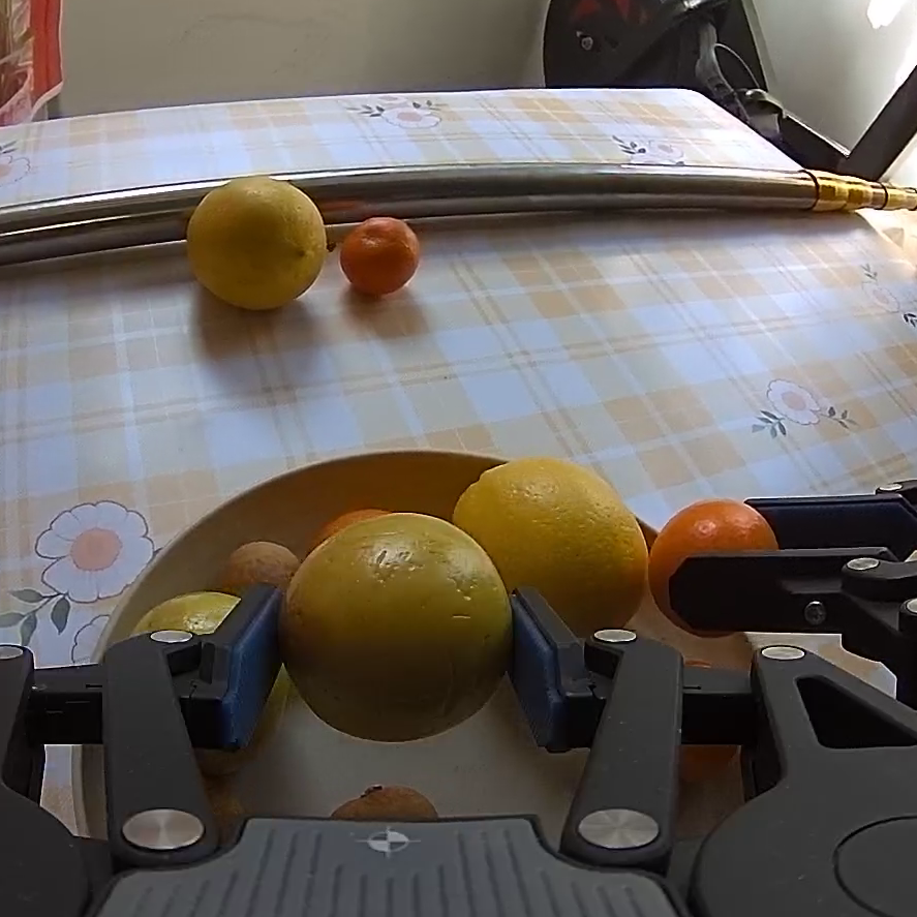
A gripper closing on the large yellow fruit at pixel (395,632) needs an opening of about 4.1 cm.
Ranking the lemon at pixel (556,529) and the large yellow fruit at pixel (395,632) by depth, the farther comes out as the lemon.
